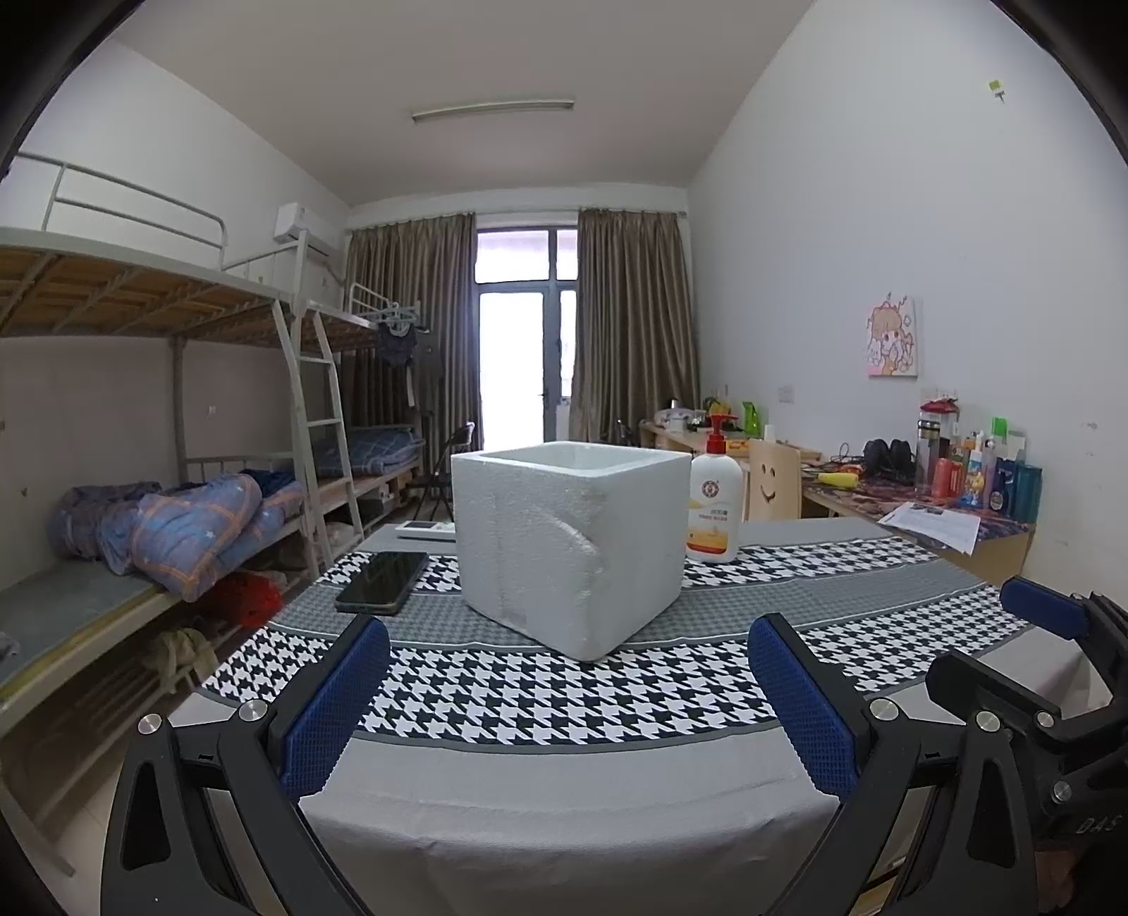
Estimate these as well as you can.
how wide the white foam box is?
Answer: 0.229 meters.
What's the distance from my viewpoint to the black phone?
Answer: 0.445 meters.
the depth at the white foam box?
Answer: 0.326 meters.
